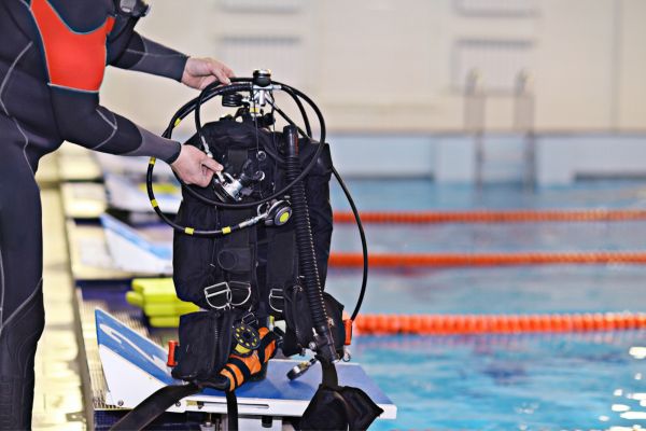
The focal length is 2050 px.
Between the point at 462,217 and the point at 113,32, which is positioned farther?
the point at 462,217

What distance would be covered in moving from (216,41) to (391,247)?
9.39 meters

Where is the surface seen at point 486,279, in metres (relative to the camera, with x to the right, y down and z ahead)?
(0.92, 0.36, 11.53)

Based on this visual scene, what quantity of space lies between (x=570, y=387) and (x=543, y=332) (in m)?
1.71

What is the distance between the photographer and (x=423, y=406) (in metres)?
6.93

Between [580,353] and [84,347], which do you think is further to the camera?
[580,353]

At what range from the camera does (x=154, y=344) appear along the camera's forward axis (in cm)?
601

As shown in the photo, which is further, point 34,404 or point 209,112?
point 209,112

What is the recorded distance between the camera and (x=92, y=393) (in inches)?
213

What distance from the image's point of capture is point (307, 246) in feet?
16.3

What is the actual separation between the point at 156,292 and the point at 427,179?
13941mm

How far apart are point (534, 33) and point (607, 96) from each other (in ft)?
4.08

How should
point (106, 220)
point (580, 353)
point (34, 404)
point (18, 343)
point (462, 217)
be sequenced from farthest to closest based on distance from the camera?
point (462, 217), point (106, 220), point (580, 353), point (34, 404), point (18, 343)

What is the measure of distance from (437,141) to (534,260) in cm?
848

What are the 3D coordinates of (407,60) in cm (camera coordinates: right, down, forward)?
(96, -176, 2328)

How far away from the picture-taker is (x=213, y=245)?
201 inches

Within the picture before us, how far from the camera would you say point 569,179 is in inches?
821

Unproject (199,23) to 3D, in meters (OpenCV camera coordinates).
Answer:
(-1.33, -2.07, 22.11)

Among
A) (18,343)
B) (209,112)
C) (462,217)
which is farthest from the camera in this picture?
(209,112)

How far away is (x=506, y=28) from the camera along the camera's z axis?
23556mm

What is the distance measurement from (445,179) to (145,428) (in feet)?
51.6

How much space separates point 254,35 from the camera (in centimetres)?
2247

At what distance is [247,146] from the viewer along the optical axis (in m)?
5.07
